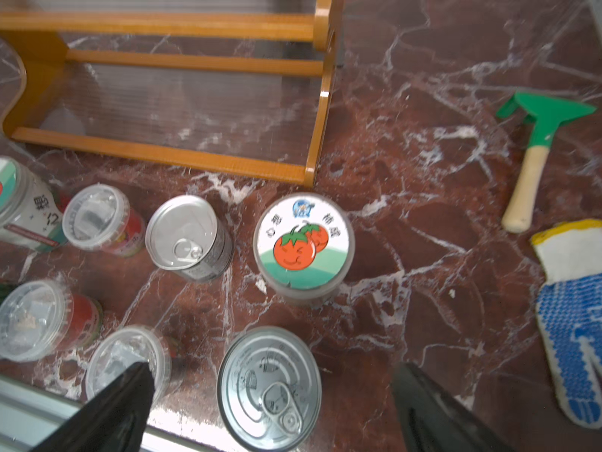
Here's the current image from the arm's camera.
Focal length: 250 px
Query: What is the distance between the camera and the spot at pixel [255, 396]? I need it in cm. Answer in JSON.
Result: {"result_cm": 17.8}
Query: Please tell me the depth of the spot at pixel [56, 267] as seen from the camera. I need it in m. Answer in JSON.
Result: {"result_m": 0.294}
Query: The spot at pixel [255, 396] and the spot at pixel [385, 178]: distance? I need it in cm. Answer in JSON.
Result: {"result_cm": 26.4}
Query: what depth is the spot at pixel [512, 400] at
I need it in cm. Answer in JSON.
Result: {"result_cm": 24.7}
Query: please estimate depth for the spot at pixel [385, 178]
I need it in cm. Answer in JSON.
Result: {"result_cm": 33.1}
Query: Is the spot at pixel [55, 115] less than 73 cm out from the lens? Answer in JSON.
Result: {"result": true}
